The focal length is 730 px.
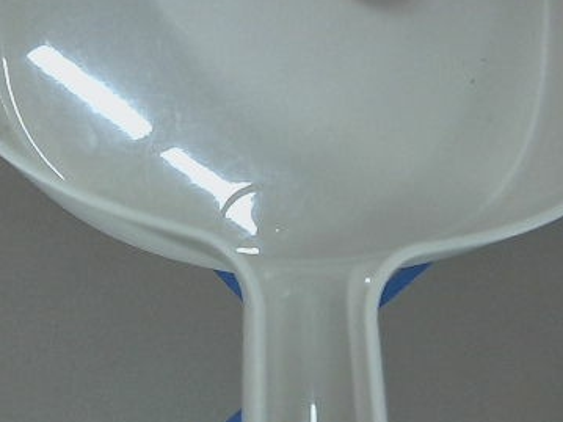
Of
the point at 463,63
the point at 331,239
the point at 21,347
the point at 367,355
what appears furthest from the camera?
the point at 21,347

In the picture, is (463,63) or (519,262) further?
(519,262)

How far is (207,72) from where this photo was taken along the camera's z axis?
0.743ft

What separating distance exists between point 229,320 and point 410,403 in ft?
0.405

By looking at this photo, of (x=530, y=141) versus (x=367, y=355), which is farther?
(x=530, y=141)

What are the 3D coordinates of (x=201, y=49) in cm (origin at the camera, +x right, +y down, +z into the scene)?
(-2.5, -5.1, 22.8)

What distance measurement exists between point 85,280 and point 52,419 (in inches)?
3.44

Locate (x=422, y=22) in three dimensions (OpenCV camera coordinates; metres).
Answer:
(0.048, -0.064, 0.248)

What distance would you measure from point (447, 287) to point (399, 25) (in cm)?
23.3

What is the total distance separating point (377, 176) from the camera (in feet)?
0.754

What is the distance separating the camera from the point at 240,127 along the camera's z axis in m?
0.225

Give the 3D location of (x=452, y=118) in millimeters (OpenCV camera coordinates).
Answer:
(56, -30, 240)

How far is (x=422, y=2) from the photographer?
251 millimetres

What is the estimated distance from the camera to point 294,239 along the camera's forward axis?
0.220 meters

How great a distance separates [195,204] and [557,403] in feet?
1.109

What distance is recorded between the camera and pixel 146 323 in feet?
1.409

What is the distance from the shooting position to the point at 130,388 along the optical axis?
434 millimetres

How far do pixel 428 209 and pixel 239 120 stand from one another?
6.5cm

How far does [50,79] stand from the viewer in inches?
8.50

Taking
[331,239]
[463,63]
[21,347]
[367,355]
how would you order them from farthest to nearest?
[21,347], [463,63], [331,239], [367,355]

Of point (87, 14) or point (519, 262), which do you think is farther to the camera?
point (519, 262)

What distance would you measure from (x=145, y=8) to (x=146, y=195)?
0.060 metres

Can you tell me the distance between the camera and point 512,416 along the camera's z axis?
1.510ft
